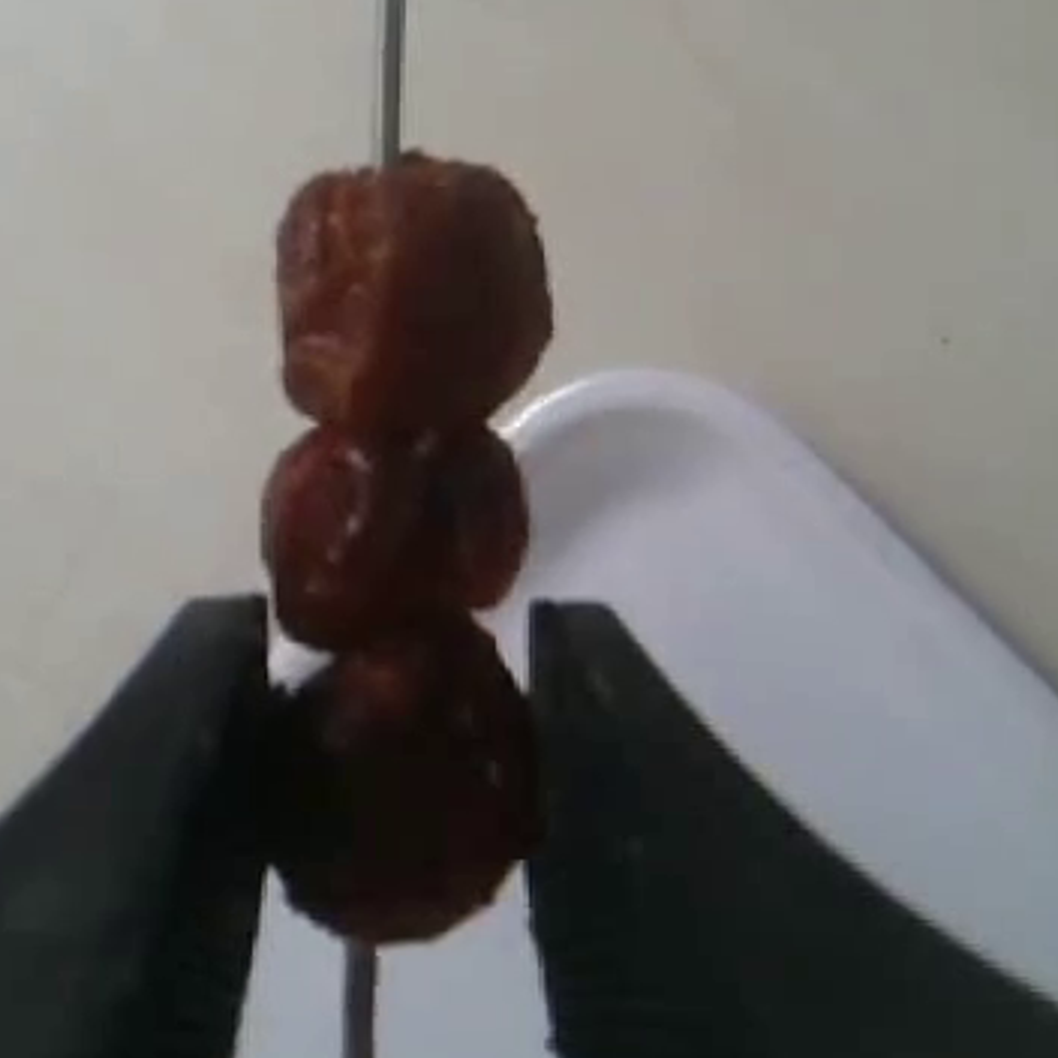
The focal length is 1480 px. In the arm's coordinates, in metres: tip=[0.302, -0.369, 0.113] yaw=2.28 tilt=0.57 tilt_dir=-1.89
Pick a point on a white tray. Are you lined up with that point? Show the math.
White tray: at (864, 692)
Where the gripper would land: (414, 706)
Error right in the picture ~ 0.033 m
Error up in the picture ~ -0.012 m
Picture right, in the arm's axes = (cos(yaw), sin(yaw)) = (cos(2.28), sin(2.28)) = (-0.651, 0.759)
Picture up, in the arm's axes = (-sin(yaw), cos(yaw)) = (-0.759, -0.651)
Move = error right * picture right + error up * picture up = 0.033 * (-0.651, 0.759) + (-0.012) * (-0.759, -0.651) = (-0.012, 0.033) m
Target = tip + move = (0.302, -0.369) + (-0.012, 0.033) = (0.290, -0.336) m
Length of the move = sqrt((-0.012)**2 + 0.033**2) = 0.035 m
Lined up (within 0.02 m)? 0.035 >= 0.02, so no
